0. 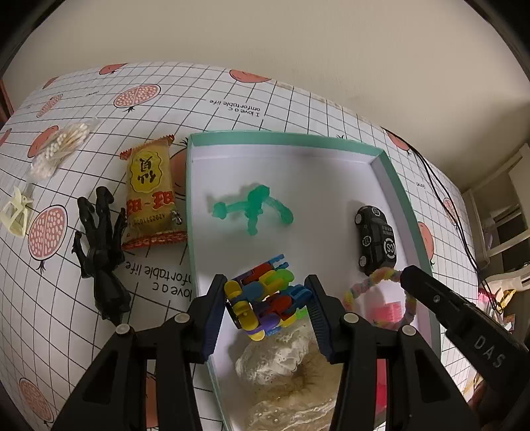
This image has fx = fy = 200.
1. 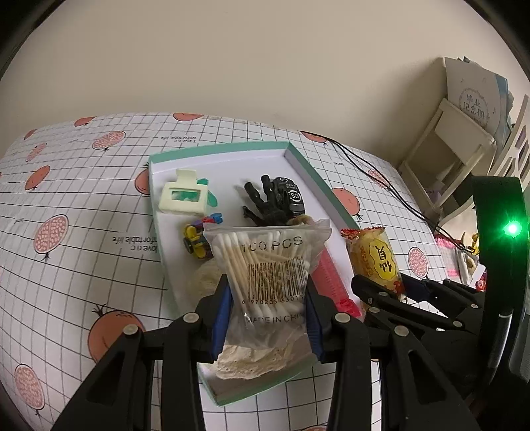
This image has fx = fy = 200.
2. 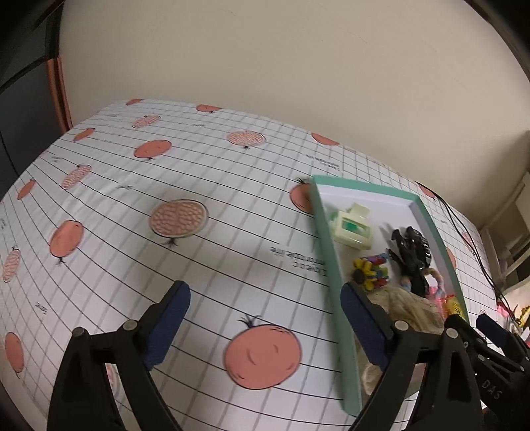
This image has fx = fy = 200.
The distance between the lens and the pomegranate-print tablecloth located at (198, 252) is 8.2 inches.
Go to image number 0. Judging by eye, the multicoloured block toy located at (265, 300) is 3.8 inches from the camera.
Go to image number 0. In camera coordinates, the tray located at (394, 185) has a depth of 8.1 inches.
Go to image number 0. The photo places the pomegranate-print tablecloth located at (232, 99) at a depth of 9.0 inches.
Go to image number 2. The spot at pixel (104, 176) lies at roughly 9.9 inches from the camera.
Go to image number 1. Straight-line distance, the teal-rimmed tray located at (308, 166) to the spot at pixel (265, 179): 3.8 inches.
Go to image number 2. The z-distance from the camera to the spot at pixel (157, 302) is 6.6 inches.
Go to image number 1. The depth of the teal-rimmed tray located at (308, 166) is 11.9 inches.
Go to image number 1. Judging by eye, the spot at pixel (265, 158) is 12.9 inches from the camera.
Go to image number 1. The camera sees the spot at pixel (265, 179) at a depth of 9.6 inches.
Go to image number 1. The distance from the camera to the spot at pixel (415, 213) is 14.8 inches.
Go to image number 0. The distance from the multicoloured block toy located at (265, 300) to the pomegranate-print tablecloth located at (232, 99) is 9.7 inches.
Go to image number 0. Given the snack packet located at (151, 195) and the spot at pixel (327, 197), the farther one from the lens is the spot at pixel (327, 197).
